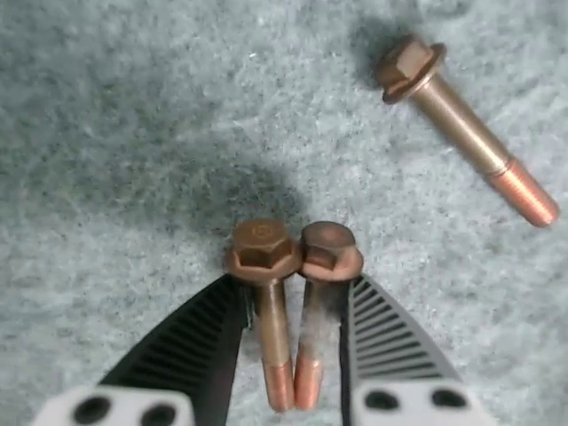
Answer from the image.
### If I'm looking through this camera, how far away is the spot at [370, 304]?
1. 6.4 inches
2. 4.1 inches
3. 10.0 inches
2.

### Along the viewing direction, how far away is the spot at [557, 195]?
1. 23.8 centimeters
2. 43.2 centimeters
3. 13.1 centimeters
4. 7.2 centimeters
3.

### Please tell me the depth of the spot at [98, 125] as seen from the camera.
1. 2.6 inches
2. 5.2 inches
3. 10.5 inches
2.

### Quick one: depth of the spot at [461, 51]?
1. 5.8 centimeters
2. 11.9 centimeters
2.

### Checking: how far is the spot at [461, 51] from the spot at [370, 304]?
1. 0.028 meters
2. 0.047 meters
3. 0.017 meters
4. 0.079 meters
4.

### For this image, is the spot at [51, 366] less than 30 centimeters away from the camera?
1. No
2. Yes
2.

